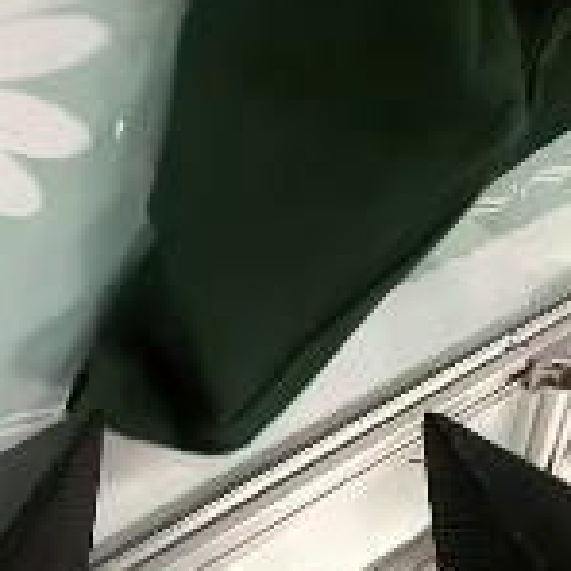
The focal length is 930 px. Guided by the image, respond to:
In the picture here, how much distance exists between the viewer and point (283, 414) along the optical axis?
33.1 cm

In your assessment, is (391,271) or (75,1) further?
(391,271)

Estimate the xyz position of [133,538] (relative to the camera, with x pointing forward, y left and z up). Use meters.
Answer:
(0.317, 0.052, -0.087)

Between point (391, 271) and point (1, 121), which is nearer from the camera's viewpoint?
point (1, 121)

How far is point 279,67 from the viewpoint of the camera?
0.763 ft

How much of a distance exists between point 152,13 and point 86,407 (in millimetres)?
107

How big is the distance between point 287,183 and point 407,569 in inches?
11.12

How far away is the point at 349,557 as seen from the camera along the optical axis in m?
0.42

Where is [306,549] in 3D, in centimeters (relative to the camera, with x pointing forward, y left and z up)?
(39.5, -0.9, -11.3)

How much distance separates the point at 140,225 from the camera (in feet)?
0.81

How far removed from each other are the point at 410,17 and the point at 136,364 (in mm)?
121

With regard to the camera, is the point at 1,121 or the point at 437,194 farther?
the point at 437,194

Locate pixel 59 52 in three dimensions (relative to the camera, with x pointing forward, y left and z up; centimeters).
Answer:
(20.6, 5.0, 5.2)

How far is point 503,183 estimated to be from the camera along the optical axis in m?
0.33

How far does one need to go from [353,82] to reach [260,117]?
2.8cm

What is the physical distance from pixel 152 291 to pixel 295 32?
0.08 metres

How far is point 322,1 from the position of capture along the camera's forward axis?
0.752 ft

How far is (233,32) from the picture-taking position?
22.2 centimetres

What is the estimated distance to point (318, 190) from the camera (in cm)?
26.0

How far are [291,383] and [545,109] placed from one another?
0.412 ft

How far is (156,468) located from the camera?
304 millimetres
